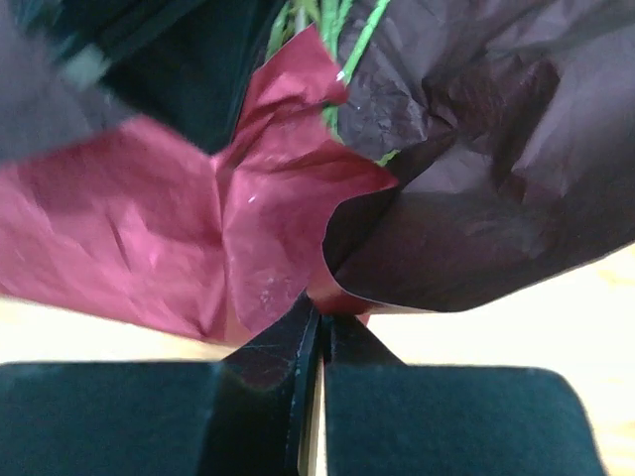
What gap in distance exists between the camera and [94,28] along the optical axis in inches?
4.29

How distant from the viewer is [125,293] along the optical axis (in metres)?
0.198

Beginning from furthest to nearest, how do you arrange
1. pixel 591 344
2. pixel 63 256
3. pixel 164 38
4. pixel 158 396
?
pixel 591 344, pixel 63 256, pixel 164 38, pixel 158 396

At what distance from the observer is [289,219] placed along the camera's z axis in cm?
21.3

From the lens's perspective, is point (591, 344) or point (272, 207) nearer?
point (272, 207)

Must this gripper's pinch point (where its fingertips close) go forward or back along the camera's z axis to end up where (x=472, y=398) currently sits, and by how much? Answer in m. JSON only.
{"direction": "back", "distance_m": 0.118}

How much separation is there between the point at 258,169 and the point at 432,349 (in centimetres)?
13.7

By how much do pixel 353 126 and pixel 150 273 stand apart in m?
0.124

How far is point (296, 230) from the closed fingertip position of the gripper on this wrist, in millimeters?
69

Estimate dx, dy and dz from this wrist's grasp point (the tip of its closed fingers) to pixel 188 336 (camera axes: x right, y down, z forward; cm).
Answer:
(-6.4, 2.8, 5.6)

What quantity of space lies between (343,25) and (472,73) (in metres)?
0.073

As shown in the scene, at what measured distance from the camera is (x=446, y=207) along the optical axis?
207 mm

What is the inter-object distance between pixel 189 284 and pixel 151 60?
3.99 inches

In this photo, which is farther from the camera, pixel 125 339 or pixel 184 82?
pixel 125 339

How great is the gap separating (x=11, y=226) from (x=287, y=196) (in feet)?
0.390

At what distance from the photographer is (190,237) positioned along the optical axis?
20.6cm

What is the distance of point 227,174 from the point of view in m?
0.207

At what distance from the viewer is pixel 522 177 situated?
7.95 inches

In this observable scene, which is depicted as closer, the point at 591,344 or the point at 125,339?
the point at 125,339

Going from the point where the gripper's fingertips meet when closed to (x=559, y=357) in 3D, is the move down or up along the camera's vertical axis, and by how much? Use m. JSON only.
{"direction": "down", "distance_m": 0.056}

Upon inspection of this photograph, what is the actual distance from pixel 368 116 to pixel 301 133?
0.131 ft

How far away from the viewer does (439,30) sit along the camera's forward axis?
0.231m

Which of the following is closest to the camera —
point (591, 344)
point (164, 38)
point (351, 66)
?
point (164, 38)

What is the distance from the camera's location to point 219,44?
15.2cm

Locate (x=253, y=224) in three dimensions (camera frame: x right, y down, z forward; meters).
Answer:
(-0.031, -0.007, 0.211)

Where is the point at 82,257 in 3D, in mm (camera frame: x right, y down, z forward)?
(-103, 8, 194)

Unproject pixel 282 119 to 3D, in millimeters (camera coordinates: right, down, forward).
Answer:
(-17, -58, 208)
